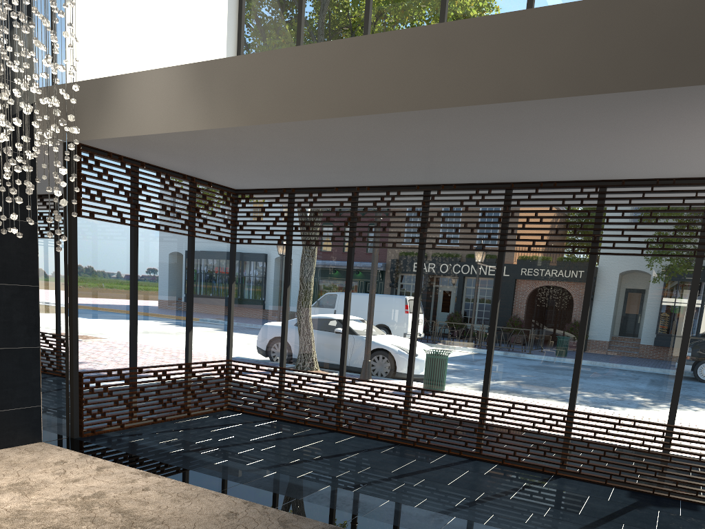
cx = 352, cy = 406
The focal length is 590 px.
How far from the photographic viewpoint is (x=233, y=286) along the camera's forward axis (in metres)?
7.66

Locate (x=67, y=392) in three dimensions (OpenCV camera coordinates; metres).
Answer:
(-2.82, -0.15, 5.86)

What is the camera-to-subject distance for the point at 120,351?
20.8ft

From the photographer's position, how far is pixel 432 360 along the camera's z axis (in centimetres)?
646

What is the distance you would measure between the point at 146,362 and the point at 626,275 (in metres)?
5.03

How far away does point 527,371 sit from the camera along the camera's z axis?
19.6 feet

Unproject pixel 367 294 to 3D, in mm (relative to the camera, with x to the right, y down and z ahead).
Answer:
(168, -1280, 6745)

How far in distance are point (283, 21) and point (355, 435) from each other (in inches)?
191

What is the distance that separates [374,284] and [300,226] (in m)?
1.17

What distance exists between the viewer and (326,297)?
7.01 meters

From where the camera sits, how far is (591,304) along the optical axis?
561cm

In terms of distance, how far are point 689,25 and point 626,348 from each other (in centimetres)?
294

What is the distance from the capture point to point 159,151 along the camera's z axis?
5.56 meters

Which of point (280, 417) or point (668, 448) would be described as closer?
point (668, 448)

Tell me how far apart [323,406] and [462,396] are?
68.2 inches

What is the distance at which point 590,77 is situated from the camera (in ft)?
10.9

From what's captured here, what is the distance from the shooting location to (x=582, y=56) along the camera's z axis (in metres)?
3.33

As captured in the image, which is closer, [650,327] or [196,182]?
[650,327]

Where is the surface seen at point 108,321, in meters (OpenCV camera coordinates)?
(-2.53, -0.89, 6.15)

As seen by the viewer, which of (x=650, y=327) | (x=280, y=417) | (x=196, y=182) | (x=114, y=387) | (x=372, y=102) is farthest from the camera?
(x=280, y=417)

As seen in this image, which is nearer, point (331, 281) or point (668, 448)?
point (668, 448)

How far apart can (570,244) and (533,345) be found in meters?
1.01

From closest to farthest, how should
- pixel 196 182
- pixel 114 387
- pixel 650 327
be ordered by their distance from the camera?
pixel 650 327 → pixel 114 387 → pixel 196 182
